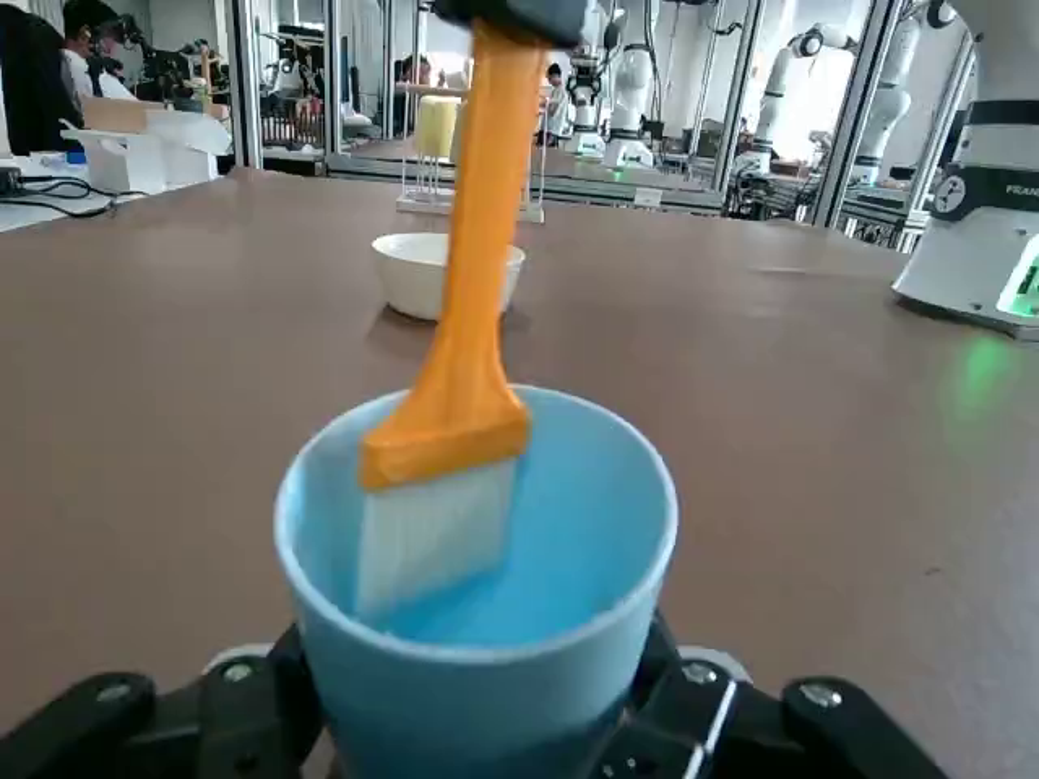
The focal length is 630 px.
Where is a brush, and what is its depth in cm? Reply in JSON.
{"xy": [439, 463], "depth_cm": 11.6}
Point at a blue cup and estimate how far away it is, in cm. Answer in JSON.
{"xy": [495, 680], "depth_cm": 8.2}
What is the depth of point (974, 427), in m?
0.385
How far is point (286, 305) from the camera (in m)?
0.477
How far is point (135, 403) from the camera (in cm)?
31.0
